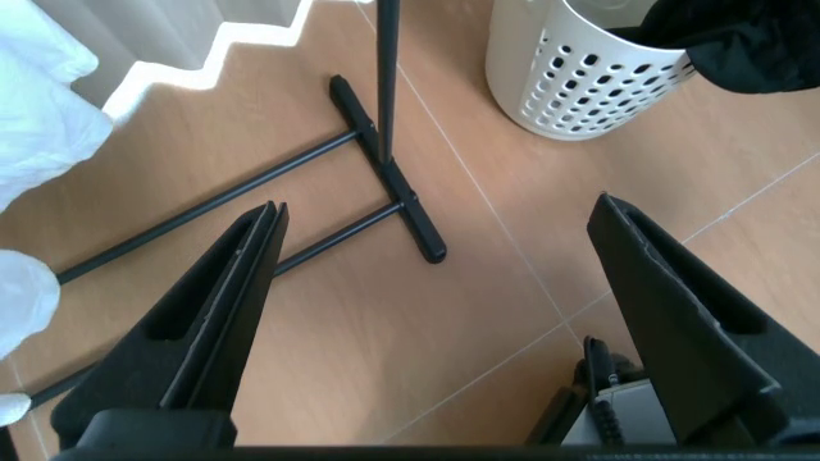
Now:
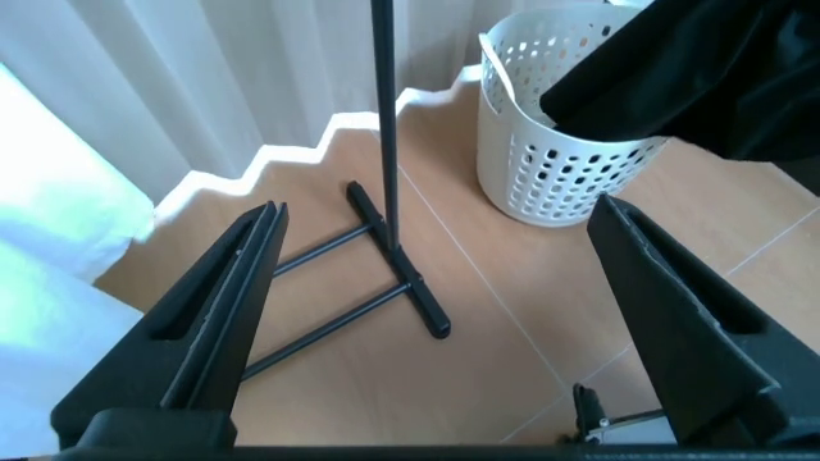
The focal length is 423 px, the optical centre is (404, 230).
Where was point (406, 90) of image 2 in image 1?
out of view
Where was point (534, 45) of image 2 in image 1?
out of view
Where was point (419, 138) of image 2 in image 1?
[418, 22]
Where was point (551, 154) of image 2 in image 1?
[590, 59]
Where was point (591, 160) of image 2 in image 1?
[637, 70]
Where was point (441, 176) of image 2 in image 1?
[442, 71]
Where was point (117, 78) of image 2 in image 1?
out of view
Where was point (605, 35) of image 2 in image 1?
out of view
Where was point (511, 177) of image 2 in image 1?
[532, 82]
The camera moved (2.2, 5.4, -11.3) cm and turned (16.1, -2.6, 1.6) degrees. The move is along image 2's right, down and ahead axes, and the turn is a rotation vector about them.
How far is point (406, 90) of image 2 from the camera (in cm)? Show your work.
Match in image 1: out of view, so can't triangulate
Depth ≈ 110.0 cm
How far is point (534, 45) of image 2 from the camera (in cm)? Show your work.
Match in image 1: out of view, so can't triangulate
Depth ≈ 89.8 cm
